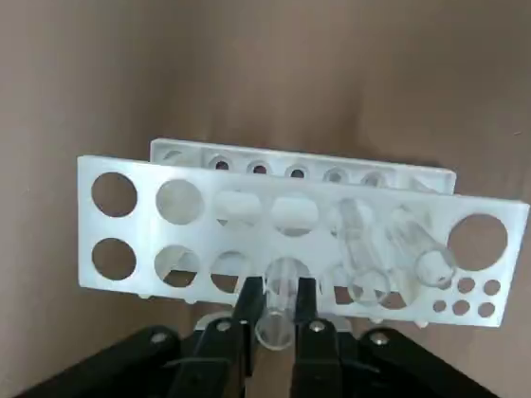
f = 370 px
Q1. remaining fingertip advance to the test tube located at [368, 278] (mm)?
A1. 19

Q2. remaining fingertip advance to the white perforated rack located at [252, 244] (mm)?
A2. 24

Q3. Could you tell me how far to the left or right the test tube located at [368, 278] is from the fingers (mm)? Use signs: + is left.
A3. -40

